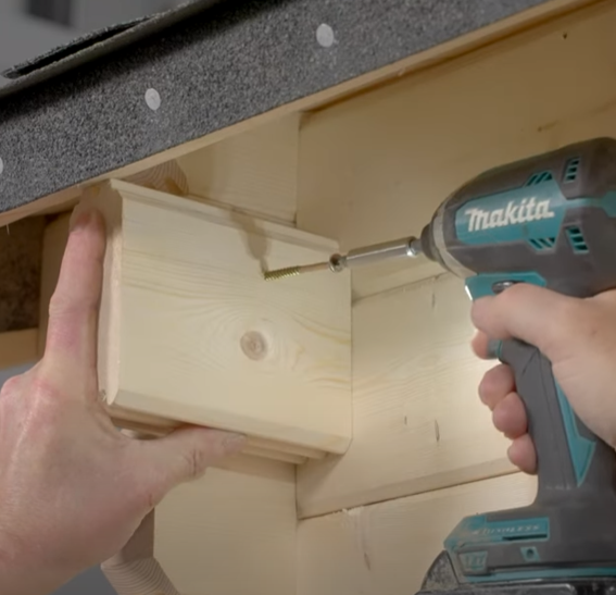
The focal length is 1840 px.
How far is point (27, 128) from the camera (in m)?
0.829
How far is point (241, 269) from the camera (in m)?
0.911
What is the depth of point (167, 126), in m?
0.783
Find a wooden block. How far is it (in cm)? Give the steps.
Pixel: (222, 323)
Endpoints: (83, 203), (350, 430)
Span in pixels = sqrt((350 - 83)**2 + (430 - 203)**2) = 350 px
Real span ~ 17.0 cm
Distance from the camera = focal length * real span / span in pixels = 1840 * 17.0 / 350 = 89.4 cm
